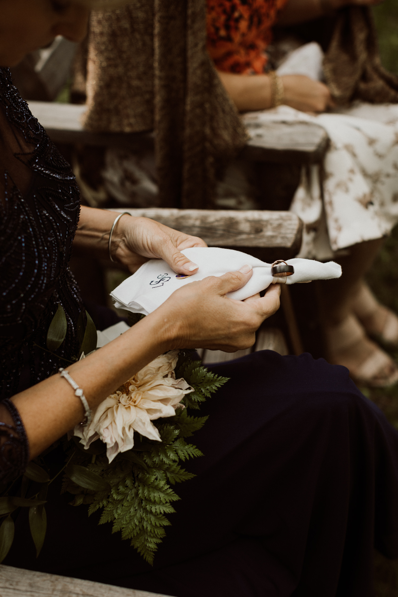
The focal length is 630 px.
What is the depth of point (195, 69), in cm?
93.0
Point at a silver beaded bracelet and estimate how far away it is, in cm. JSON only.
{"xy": [78, 395], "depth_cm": 61.3}
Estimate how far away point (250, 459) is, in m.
0.69
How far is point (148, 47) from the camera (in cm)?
96.5
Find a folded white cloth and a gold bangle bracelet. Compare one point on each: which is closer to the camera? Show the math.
Folded white cloth: at (209, 264), depth ≈ 71.2 cm
Gold bangle bracelet: at (276, 89), depth ≈ 108.5 cm
Depths: 71.2 < 108.5
Closer: folded white cloth
